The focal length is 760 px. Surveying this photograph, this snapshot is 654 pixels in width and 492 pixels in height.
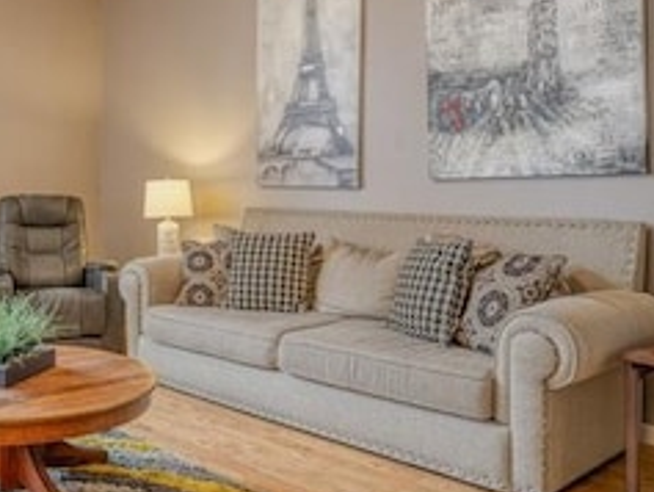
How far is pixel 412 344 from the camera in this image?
3.34m

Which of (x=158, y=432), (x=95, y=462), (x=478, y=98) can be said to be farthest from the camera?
(x=478, y=98)

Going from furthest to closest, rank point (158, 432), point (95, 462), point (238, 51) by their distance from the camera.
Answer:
point (238, 51) → point (158, 432) → point (95, 462)

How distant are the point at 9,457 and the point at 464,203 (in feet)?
8.42

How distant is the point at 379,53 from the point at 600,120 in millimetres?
1200

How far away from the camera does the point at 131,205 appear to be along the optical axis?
18.9 ft

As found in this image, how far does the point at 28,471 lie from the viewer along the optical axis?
2348 mm

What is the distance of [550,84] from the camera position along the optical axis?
12.4 ft

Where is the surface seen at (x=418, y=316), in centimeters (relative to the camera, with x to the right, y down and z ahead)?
(34, 29, 344)

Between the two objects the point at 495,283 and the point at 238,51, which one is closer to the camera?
the point at 495,283

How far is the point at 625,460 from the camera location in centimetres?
328

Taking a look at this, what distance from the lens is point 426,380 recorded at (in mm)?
3087

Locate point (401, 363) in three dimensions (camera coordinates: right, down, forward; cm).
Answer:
(25, 44, 314)

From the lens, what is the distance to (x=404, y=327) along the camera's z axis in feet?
11.5

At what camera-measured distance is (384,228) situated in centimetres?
422

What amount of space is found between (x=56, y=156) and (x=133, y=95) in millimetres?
787

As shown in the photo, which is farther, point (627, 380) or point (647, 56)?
point (647, 56)

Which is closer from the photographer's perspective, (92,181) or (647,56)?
(647,56)

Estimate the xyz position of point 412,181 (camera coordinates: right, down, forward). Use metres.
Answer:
(0.40, -0.36, 4.28)

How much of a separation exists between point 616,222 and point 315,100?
1.73 m

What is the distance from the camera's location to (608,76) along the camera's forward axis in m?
3.63

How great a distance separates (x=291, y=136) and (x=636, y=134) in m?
1.85

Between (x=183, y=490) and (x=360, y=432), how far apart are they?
34.8 inches
